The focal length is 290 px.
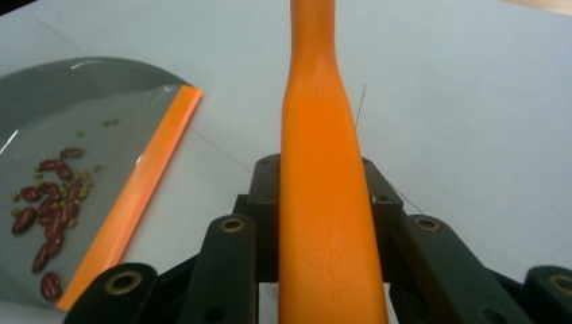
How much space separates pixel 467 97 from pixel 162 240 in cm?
23.6

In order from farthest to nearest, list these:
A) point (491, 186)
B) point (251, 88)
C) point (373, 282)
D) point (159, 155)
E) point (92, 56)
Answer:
point (92, 56) → point (251, 88) → point (159, 155) → point (491, 186) → point (373, 282)

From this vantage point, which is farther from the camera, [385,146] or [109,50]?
[109,50]

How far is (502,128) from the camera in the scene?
0.654ft

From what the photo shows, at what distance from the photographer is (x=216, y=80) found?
25.9 cm

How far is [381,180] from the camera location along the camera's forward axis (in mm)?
91

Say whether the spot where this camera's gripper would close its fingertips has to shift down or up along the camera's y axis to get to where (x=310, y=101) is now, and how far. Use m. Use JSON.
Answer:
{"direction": "up", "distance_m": 0.028}

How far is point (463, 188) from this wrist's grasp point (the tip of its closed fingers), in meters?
0.12

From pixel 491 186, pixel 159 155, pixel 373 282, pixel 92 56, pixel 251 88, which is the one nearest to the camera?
pixel 373 282

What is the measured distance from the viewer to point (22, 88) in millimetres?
257

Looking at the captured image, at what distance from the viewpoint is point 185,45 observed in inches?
11.63

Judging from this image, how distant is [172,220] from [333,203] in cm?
14.0

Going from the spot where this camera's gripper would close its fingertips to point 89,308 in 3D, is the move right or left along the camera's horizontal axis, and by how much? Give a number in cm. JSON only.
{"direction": "left", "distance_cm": 4.4}

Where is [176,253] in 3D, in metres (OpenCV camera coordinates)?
(-0.064, 0.053, 0.172)

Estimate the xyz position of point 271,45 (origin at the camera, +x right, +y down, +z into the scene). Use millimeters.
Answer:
(-12, -113, 281)

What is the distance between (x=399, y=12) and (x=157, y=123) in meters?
0.26

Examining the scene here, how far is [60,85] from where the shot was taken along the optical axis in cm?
26.5

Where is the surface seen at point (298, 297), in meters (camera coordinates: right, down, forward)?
(0.003, 0.029, 0.063)

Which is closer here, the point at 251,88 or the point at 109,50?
the point at 251,88

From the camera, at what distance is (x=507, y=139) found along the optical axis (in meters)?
0.19

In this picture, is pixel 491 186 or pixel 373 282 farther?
pixel 491 186

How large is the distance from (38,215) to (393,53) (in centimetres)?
29.9

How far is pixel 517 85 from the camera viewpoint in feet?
0.72

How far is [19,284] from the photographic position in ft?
0.56

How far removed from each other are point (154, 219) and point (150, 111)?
0.10 m

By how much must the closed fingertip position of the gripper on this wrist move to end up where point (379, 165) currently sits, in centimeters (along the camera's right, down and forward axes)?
(5.3, -0.7, 8.0)

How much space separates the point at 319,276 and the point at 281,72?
0.714 ft
